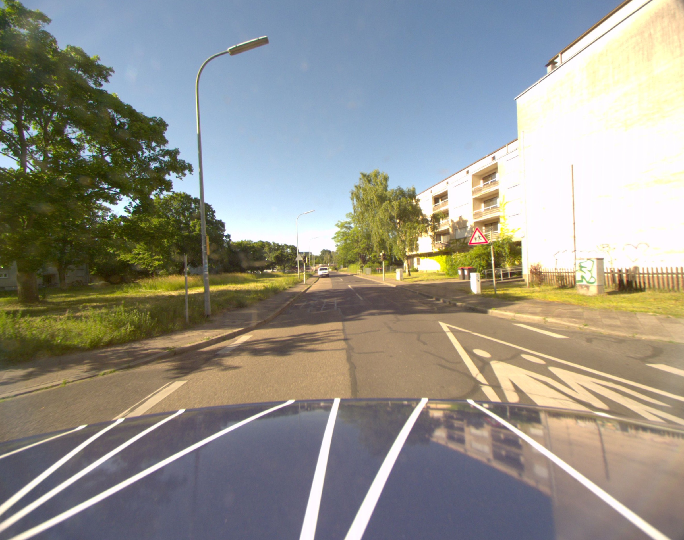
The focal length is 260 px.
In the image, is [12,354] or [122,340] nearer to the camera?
[12,354]

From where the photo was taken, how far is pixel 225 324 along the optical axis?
814cm

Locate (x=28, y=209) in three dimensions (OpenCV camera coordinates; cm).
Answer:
(-999, -192, 807)

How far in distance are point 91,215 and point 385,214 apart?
21.2 m

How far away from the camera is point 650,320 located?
6481mm

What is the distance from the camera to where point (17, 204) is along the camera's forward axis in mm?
8065

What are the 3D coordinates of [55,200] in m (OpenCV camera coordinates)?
(-10.03, -2.43, 8.87)

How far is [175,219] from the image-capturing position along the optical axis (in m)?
42.4

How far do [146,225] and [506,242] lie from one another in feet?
82.2

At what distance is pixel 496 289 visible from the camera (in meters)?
14.1

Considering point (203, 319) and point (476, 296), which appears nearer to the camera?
point (203, 319)

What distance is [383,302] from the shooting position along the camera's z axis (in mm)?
12040

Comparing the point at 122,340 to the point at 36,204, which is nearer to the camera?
the point at 122,340

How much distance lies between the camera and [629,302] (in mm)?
8493

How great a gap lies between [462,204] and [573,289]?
75.1ft

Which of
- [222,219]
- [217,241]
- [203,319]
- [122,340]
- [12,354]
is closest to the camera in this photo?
[12,354]

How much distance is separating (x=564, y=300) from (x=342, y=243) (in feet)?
173

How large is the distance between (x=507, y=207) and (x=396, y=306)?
22407 millimetres

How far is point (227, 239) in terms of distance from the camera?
51326 mm

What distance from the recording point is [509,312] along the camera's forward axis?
8.44 metres

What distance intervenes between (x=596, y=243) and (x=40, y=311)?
83.6ft

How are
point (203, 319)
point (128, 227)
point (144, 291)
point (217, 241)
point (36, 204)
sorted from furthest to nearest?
1. point (217, 241)
2. point (144, 291)
3. point (128, 227)
4. point (36, 204)
5. point (203, 319)

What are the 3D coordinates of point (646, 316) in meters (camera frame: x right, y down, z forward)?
(7.70, 1.17, 6.67)
